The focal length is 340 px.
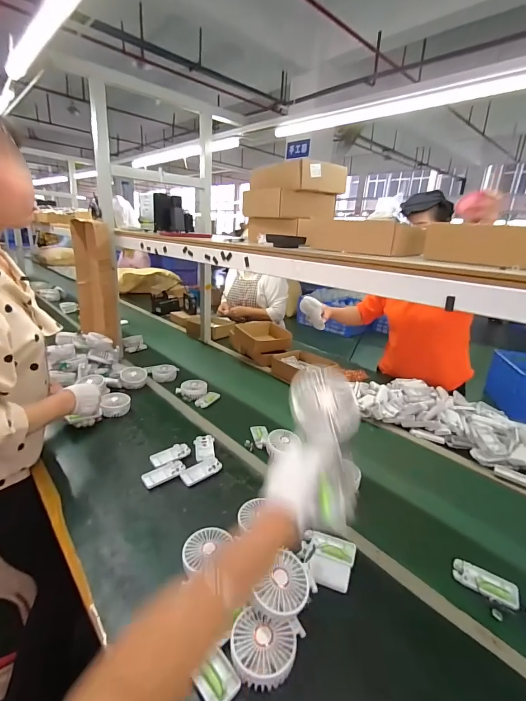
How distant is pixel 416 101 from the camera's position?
102.0 cm

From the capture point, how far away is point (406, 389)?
3.865 feet

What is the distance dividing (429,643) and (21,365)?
859 millimetres

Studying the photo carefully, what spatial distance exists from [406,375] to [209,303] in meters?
0.94

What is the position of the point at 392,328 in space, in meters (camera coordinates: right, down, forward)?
(0.511, -0.089, 1.333)

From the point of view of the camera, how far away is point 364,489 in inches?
30.51

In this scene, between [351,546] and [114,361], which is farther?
[114,361]

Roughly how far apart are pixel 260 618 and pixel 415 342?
1041 millimetres

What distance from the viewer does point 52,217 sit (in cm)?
192.0

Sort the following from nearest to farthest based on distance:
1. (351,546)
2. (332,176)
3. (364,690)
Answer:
(364,690)
(351,546)
(332,176)

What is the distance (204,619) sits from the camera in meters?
0.35

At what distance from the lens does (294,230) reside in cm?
90.2

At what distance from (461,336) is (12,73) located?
1.60 m

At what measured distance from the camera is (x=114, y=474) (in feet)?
2.63

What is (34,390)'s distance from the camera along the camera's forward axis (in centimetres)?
76.0

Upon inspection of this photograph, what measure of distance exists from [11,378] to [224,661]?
590mm

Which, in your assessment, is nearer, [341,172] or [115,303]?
[341,172]

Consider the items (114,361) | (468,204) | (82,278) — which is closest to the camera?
(468,204)

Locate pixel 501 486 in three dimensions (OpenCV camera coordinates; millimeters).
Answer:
(579, 329, 831)

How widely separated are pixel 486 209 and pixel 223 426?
2.859ft

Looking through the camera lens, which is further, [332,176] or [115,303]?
[115,303]

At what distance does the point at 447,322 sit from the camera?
1167 mm

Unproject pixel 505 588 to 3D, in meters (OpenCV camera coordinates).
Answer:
(0.416, 0.406, 0.592)
